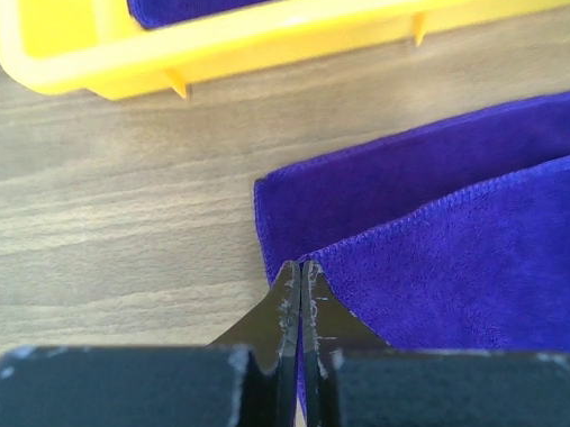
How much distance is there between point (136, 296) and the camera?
240 millimetres

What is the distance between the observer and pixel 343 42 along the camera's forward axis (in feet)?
0.738

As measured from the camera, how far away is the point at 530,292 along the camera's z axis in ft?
0.676

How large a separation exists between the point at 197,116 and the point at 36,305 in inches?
5.44

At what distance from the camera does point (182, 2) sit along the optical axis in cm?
22.8

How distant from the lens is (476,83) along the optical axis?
0.744ft

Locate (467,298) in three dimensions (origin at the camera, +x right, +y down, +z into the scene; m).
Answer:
(0.089, 0.041, 0.209)

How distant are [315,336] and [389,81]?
18.3 centimetres

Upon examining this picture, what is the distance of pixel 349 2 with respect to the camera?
0.571 feet

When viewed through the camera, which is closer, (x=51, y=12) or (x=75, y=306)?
(x=51, y=12)

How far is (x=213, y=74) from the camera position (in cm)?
23.7

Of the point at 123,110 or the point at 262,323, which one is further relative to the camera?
the point at 123,110

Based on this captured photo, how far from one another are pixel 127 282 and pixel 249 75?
132 mm

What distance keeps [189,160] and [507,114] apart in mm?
169

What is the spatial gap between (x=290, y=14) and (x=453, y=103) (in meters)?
0.103

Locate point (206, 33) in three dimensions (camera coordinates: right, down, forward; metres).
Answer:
(-0.032, -0.074, 0.181)

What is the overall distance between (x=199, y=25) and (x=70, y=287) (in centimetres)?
15.8

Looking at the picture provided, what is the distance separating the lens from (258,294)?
231 mm

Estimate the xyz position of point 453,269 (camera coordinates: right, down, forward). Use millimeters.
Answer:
(83, 27, 211)

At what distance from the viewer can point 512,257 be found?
0.683 feet

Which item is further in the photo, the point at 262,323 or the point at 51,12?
the point at 51,12

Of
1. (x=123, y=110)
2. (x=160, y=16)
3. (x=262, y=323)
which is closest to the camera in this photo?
(x=262, y=323)

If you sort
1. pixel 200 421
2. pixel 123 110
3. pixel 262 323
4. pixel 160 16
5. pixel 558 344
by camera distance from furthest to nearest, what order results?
pixel 123 110, pixel 160 16, pixel 558 344, pixel 262 323, pixel 200 421
